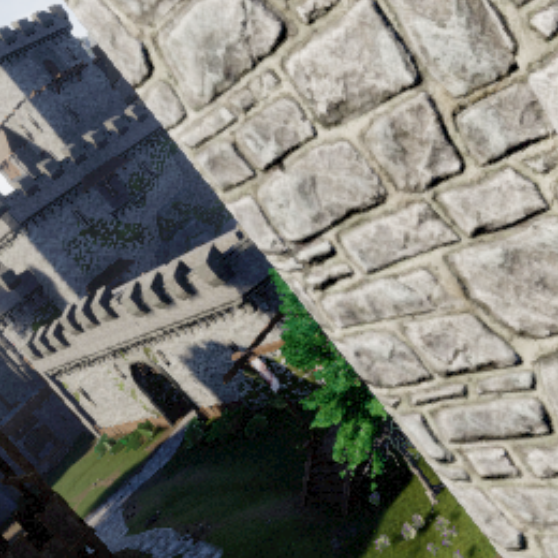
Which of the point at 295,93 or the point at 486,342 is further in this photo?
the point at 486,342

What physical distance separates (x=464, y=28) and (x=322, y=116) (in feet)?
3.99

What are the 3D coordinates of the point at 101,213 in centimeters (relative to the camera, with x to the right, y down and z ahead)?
(-1784, -751, 7387)

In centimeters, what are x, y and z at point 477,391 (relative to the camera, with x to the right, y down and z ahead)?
(149, 79, 520)

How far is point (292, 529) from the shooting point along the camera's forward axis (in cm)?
3239

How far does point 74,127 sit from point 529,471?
80.8 meters

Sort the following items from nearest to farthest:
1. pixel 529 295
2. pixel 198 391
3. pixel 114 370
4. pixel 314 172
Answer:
pixel 529 295, pixel 314 172, pixel 198 391, pixel 114 370

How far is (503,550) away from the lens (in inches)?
255

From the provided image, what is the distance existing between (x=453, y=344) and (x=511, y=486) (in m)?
1.47

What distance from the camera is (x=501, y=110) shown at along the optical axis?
3.55 m

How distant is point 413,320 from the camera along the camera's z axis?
16.7ft

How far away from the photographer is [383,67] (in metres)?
3.80

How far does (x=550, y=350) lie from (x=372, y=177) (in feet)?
5.37

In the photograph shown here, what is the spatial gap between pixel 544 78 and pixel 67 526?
3601 centimetres

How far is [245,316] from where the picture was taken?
4434 cm

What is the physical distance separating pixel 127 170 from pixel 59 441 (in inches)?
1075

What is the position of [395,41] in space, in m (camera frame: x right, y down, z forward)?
(0.66, -1.34, 3.64)

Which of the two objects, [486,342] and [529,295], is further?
[486,342]

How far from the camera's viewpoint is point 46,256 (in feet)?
230

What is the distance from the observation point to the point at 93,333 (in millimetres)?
56981

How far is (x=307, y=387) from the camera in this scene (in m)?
45.4

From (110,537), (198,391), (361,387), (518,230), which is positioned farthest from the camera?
(198,391)
